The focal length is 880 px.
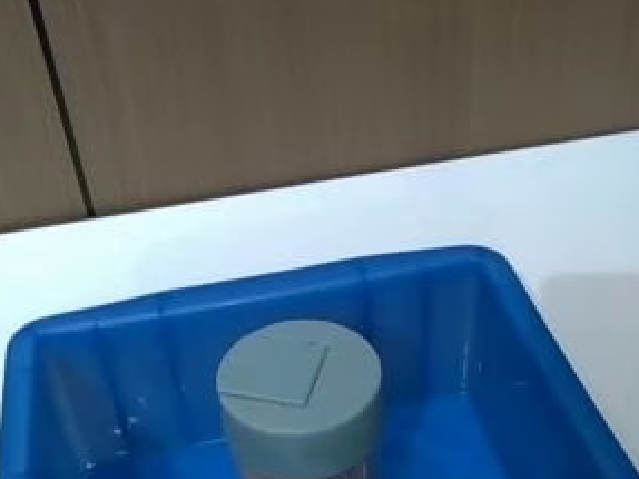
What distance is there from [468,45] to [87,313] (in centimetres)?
27.9

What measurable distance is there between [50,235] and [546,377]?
1.002ft

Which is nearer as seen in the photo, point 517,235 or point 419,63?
point 517,235

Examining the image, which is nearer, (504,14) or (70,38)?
(70,38)

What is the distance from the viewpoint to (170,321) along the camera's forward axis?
0.31m

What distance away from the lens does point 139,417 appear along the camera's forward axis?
1.075ft

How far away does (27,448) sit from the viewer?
0.838 feet

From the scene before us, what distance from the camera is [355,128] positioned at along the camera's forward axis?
0.50 m

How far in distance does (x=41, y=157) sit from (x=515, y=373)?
0.29 metres

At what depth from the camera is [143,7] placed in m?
0.44

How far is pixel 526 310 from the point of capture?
0.977ft

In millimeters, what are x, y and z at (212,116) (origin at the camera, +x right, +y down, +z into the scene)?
(-57, -65, 479)

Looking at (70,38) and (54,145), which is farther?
(54,145)

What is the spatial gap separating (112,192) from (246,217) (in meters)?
0.08

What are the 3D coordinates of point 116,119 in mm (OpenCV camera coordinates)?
(-106, -62, 468)

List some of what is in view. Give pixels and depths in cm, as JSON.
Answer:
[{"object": "blue box", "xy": [281, 281], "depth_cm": 31.5}]

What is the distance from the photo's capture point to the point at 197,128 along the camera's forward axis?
1.575ft

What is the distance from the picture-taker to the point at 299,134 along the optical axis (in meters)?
0.50
